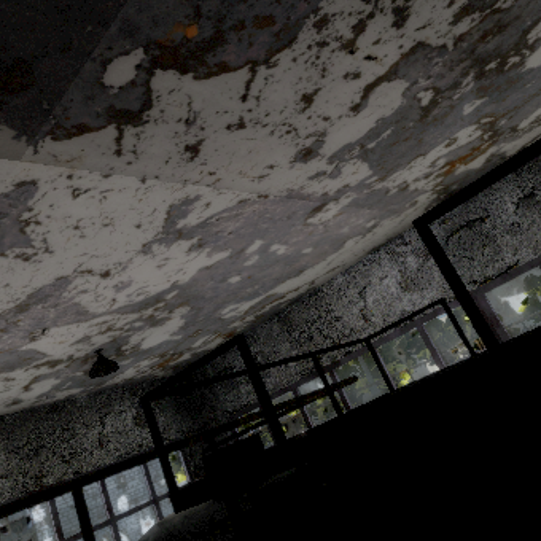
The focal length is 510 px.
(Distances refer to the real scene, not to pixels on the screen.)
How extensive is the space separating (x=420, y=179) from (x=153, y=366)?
8522 millimetres

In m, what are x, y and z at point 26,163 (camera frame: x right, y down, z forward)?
(-2.11, -0.93, 4.24)

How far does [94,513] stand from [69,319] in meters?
33.1

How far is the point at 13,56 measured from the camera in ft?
10.6

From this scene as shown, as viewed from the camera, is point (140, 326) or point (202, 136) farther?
point (140, 326)

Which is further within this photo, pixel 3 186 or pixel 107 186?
pixel 107 186

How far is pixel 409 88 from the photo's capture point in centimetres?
582

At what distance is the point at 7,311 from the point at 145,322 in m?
3.24

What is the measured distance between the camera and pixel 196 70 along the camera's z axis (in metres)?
4.09

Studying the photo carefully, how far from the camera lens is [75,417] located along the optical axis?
13.0m

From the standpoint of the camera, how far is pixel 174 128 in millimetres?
4658

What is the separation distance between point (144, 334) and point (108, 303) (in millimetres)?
2580

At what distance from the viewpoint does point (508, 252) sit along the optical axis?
10.3 meters

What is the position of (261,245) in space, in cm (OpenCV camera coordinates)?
(-16, -44, 855)

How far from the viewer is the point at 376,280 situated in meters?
12.1

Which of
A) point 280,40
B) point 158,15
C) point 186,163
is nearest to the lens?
point 158,15

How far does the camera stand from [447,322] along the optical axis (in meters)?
52.2

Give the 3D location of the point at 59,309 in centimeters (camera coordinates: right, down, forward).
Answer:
(-314, 56, 745)

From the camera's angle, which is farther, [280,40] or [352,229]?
[352,229]

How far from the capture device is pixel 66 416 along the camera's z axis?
12800 mm

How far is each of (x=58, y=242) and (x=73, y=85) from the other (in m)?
2.46

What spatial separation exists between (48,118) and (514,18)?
4.84m

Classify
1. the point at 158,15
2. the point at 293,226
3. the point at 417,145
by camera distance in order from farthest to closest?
1. the point at 293,226
2. the point at 417,145
3. the point at 158,15
